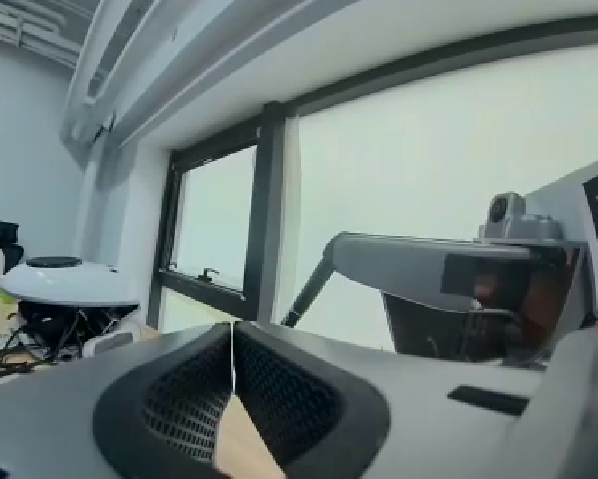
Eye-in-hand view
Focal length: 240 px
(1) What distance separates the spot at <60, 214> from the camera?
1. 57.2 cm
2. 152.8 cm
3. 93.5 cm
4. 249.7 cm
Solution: 2
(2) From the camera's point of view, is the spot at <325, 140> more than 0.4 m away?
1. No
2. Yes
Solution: 2
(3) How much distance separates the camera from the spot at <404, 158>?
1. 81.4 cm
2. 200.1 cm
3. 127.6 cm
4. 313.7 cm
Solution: 1
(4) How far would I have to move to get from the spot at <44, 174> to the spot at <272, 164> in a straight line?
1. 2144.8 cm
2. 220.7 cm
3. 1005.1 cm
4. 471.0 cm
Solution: 2
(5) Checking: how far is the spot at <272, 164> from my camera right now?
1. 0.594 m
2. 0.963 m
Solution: 2
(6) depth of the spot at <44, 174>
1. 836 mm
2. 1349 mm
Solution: 2
